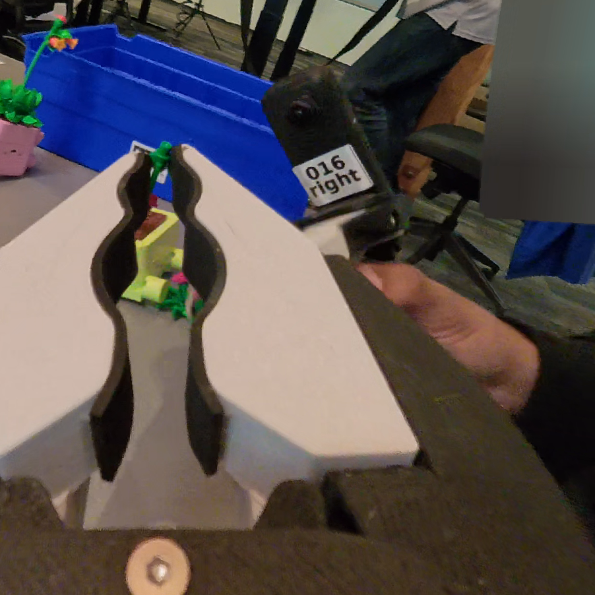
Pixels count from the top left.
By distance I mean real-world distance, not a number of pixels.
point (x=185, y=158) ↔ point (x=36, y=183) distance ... 14 in.
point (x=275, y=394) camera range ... 3 in.
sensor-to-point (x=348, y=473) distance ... 3 in.
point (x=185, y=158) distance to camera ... 5 in.
